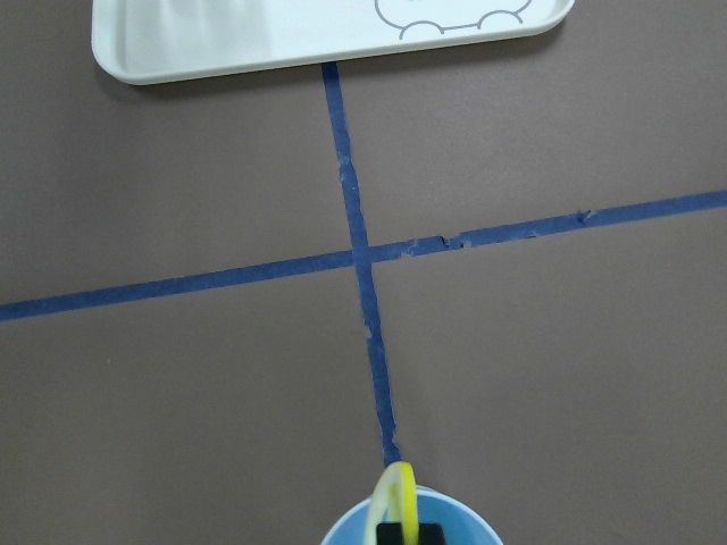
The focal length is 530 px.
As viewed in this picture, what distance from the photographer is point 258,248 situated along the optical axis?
30.7 cm

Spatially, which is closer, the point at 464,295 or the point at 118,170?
the point at 464,295

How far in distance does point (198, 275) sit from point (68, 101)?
0.489ft

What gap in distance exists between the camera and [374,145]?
1.047 feet

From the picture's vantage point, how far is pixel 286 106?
0.33 meters

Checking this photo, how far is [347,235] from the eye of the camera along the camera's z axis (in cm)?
30.6

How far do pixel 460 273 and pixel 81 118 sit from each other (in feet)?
0.84

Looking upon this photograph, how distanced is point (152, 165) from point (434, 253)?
18.0 cm

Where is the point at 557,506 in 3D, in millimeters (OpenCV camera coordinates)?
(98, 120, 267)

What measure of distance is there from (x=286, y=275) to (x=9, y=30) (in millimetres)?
261

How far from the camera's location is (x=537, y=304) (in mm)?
292

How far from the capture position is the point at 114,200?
31.9cm

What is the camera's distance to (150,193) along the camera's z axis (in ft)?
1.05

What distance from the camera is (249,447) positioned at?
11.07 inches

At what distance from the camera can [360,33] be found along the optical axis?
13.25 inches

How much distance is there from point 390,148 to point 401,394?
0.15 meters

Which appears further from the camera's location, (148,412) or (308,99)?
(308,99)

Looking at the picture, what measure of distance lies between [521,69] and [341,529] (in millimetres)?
279

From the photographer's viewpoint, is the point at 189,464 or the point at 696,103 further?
the point at 696,103

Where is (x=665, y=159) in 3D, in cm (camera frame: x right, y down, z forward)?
(17.6, -6.5, 30.8)

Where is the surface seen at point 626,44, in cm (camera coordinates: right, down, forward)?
(16.3, -14.1, 32.7)
